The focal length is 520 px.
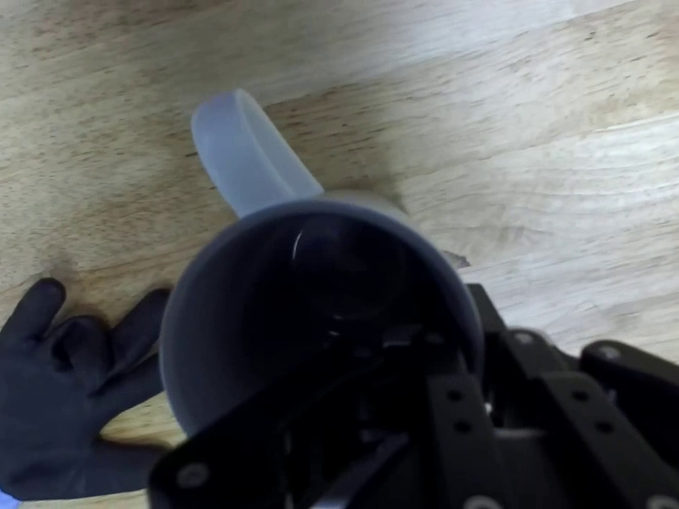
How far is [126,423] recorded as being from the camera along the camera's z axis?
1.007 feet

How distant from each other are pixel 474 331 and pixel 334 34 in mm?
174

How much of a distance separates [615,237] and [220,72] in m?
0.209

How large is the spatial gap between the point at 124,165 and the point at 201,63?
0.217ft

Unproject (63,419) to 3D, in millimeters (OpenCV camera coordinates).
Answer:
(-152, 91, 292)

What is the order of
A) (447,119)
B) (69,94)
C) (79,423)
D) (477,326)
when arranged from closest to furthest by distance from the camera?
1. (477,326)
2. (447,119)
3. (69,94)
4. (79,423)

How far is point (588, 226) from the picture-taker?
0.250 metres

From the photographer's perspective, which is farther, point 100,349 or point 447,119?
point 100,349

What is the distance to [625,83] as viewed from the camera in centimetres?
23.4

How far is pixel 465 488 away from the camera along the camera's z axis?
72mm

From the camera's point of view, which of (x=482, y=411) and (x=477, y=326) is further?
(x=477, y=326)

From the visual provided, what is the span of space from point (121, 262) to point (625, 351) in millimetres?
249

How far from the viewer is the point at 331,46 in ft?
0.808

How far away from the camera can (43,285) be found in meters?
0.265

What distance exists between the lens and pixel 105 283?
0.289 m

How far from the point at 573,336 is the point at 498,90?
0.129 meters

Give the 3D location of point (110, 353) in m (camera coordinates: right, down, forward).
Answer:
(-0.122, 0.053, 0.281)

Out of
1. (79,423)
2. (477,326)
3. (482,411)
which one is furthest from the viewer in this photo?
(79,423)

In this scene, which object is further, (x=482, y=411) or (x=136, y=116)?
(x=136, y=116)

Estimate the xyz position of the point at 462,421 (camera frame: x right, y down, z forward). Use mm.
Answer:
(22, 29, 90)

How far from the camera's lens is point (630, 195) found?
0.801 ft

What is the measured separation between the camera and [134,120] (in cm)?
26.6

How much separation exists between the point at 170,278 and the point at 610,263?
0.228 meters
